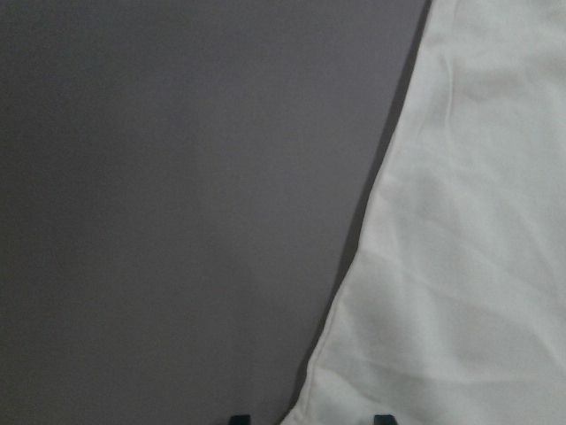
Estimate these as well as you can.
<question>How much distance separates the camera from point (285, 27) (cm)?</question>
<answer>about 17.3 centimeters</answer>
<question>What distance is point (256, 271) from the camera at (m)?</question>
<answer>about 0.161 meters</answer>
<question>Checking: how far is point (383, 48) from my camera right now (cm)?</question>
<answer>about 17.3 centimeters</answer>
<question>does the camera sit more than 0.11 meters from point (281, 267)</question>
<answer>yes</answer>
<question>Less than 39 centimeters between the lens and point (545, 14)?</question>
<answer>yes</answer>
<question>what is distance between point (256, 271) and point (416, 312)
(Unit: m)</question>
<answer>about 0.065 meters</answer>
